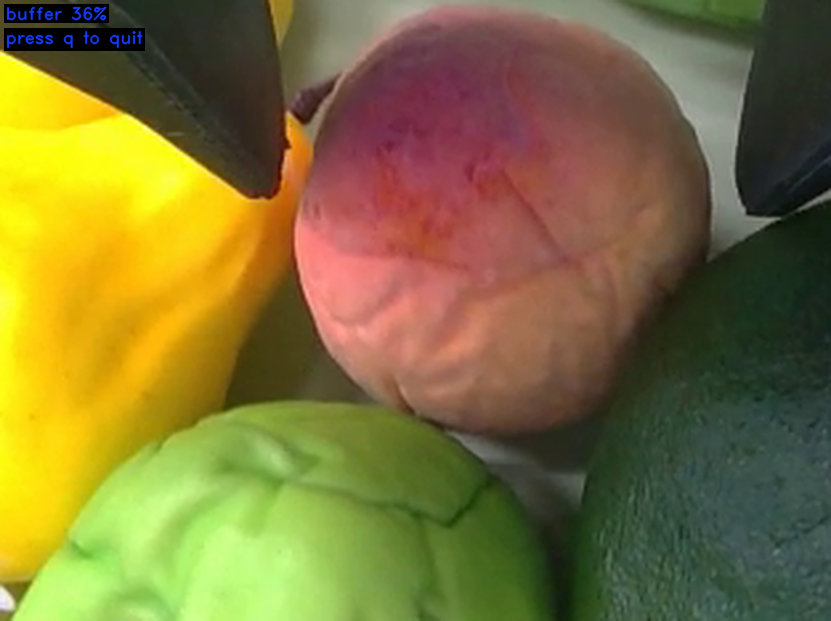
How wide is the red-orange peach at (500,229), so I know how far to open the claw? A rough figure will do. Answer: 56 mm.
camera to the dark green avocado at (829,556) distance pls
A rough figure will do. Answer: 112 mm.
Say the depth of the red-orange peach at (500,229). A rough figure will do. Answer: 130 mm.
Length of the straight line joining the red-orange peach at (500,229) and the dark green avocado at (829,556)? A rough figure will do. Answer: 54 mm.
